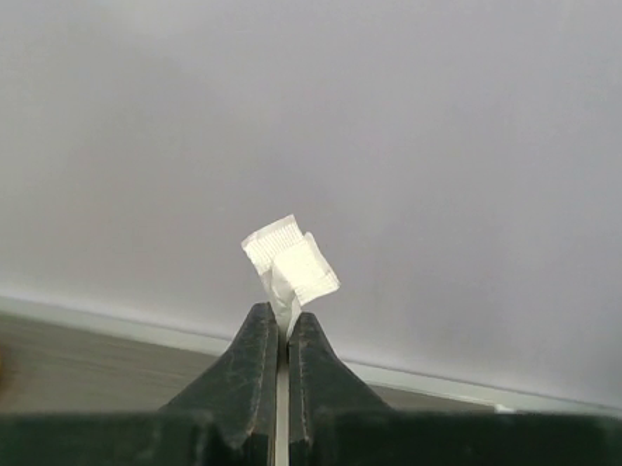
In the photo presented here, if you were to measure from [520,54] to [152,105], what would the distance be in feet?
1.040

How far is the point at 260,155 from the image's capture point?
523 millimetres

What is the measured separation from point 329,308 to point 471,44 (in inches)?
13.34

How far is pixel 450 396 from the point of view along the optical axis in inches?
26.03

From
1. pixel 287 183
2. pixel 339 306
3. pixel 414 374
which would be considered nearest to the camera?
pixel 287 183

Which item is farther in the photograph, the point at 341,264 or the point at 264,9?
the point at 341,264

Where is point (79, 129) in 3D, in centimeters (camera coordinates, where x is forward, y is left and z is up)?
(54.7, 23.2, 10.3)

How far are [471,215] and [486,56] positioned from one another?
0.502 ft

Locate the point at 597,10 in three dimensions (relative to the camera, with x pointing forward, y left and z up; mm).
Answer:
(386, -196, 152)

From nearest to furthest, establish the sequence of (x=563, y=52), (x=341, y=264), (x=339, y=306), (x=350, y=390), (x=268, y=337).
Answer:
1. (x=350, y=390)
2. (x=268, y=337)
3. (x=563, y=52)
4. (x=341, y=264)
5. (x=339, y=306)

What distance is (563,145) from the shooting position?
456 mm

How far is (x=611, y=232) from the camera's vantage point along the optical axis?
0.501 m

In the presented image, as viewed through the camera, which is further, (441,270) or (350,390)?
(441,270)

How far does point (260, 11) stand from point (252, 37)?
22 millimetres

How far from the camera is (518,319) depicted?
0.598 m

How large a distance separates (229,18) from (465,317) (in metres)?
0.394

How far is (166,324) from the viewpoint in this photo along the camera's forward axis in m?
0.731

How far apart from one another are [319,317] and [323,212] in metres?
0.165

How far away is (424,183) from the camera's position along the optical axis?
50.7 cm

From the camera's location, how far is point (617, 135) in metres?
0.441

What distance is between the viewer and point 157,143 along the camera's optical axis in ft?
1.767

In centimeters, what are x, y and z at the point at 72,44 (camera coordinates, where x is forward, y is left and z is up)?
(48.4, 21.1, 16.7)

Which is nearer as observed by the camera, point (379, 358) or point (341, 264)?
point (341, 264)
